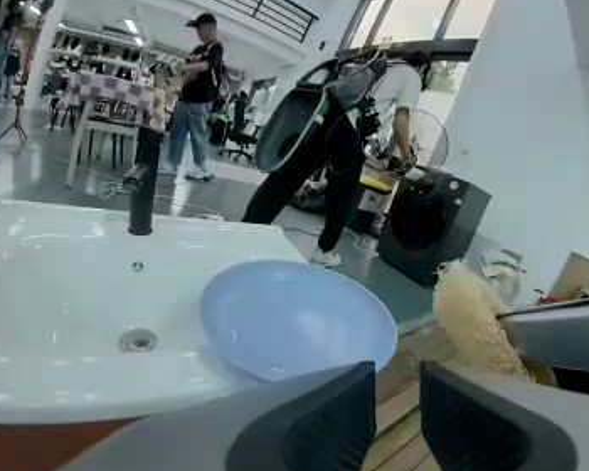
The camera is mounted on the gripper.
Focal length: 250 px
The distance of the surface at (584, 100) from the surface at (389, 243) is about 2.11 m.
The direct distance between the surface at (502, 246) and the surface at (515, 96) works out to 1.46 m.
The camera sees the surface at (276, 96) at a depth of 5.49 m.
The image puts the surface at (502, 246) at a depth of 1.68 m.
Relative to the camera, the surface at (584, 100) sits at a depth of 1.02 m.
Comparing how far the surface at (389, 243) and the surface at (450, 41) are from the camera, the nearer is the surface at (389, 243).
